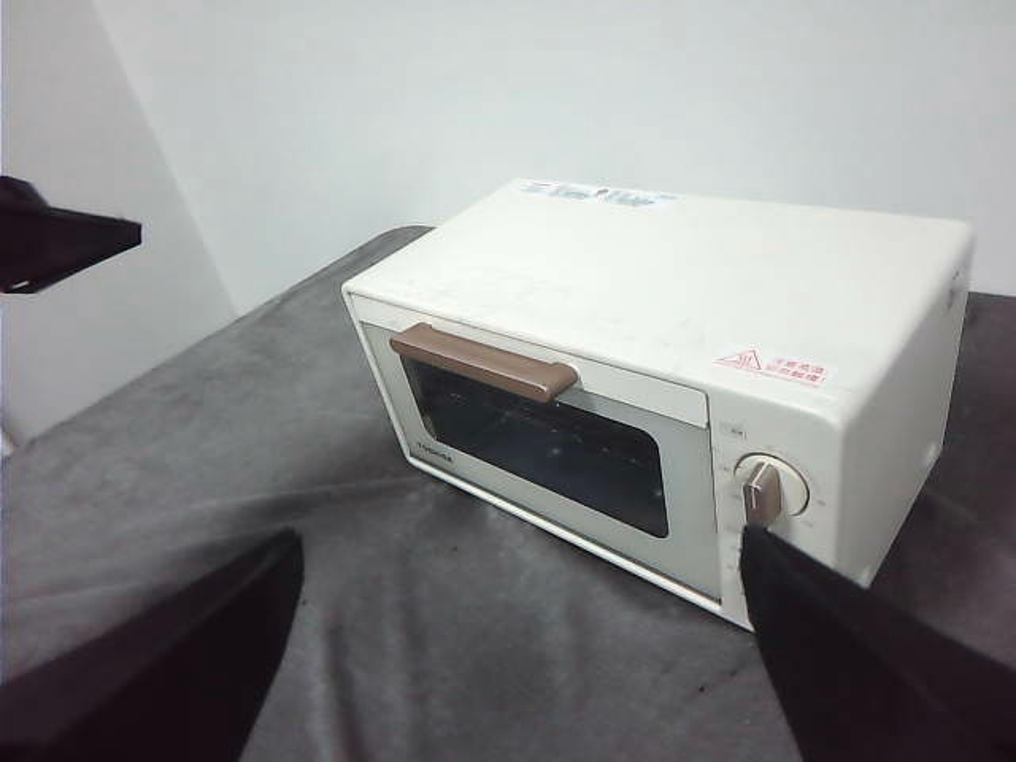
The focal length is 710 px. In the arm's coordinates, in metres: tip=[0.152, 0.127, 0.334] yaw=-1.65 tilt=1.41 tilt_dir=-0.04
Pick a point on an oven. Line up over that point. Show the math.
Oven: pixel (683, 304)
Spot straight below the gripper: below the picture
Offset right in the picture ≈ 0.070 m
Offset up in the picture ≈ 0.274 m
Picture right, in the arm's axes = (cos(yaw), sin(yaw)) = (cos(-1.65), sin(-1.65)) = (-0.079, -0.997)
Picture up, in the arm's axes = (-sin(yaw), cos(yaw)) = (0.997, -0.079)
Move = offset right * picture right + offset up * picture up = 0.070 * (-0.079, -0.997) + 0.274 * (0.997, -0.079) = (0.268, -0.091) m
New position = tip + move = (0.152, 0.127) + (0.268, -0.091) = (0.420, 0.036) m
Length of the move = sqrt(0.268^2 + (-0.091)^2) = 0.283 m
Already lined up (within 0.02 m)? 0.283 >= 0.02, so no
